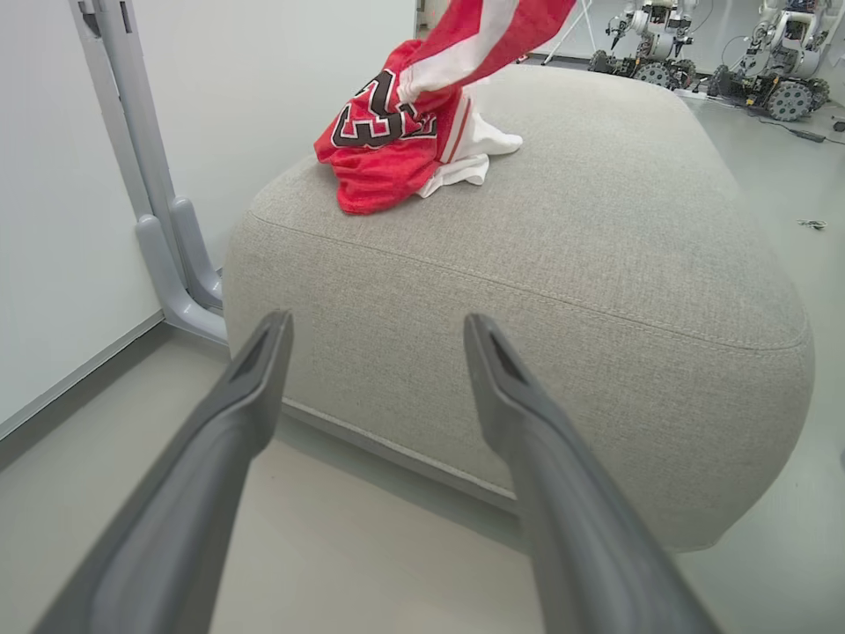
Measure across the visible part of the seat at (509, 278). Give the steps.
True span ≈ 50.5 cm
Endpoints: (248, 208), (815, 360)
Apparent span = √((815 - 248)² + (360 - 208)²) = 587 px
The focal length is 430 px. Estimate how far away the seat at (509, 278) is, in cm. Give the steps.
Depth = focal length × true span / apparent span = 430 × 50.5 / 587 = 37.0 cm
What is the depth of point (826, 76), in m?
2.191
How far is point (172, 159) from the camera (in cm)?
64.6
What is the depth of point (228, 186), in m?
0.767
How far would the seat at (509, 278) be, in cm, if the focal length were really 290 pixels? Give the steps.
Depth = focal length × true span / apparent span = 290 × 50.5 / 587 = 24.9 cm
